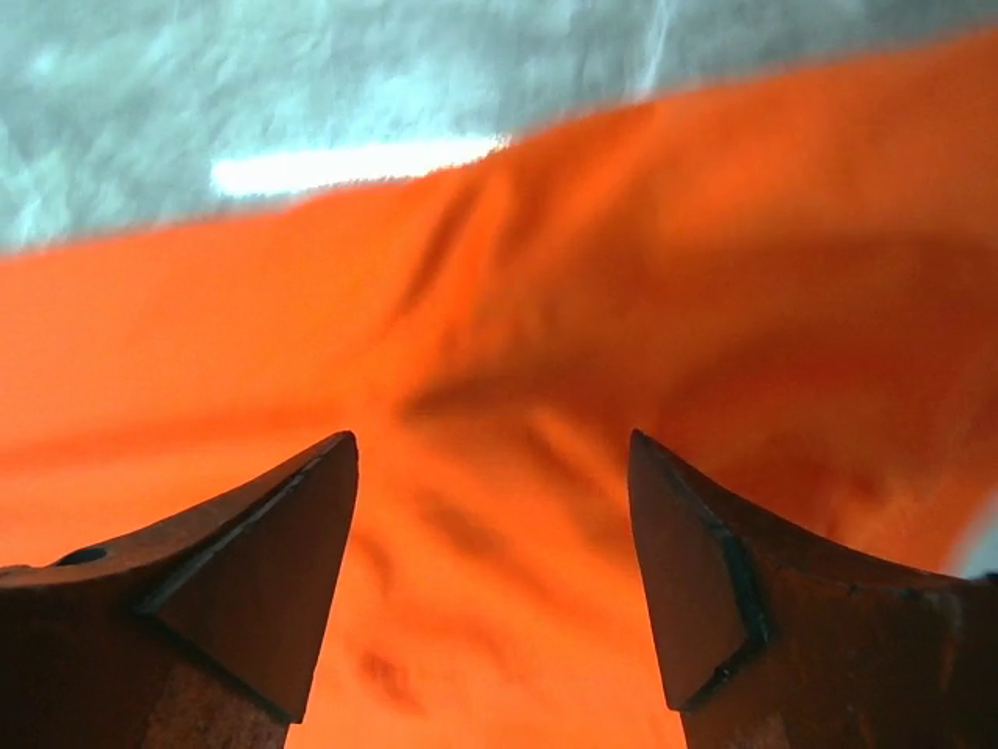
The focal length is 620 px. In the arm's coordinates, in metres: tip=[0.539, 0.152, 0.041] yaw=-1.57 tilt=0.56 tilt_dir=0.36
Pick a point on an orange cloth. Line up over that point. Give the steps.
Orange cloth: pixel (743, 272)
Where the gripper would land: (507, 415)
Offset right in the image ≈ 0.056 m
Offset up in the image ≈ 0.042 m
Image right, in the arm's axes = (cos(yaw), sin(yaw)) = (cos(-1.57), sin(-1.57)) = (0.001, -1.000)
Image up, in the arm's axes = (-sin(yaw), cos(yaw)) = (1.000, 0.001)
Move = offset right × image right + offset up × image up = 0.056 × (0.001, -1.000) + 0.042 × (1.000, 0.001) = (0.042, -0.056) m
Target = tip + move = (0.539, 0.152) + (0.042, -0.056) = (0.581, 0.096) m
Length of the move = √(0.042² + (-0.056)²) = 0.070 m
Lined up already (within 0.02 m)? 0.070 ≥ 0.02, so no
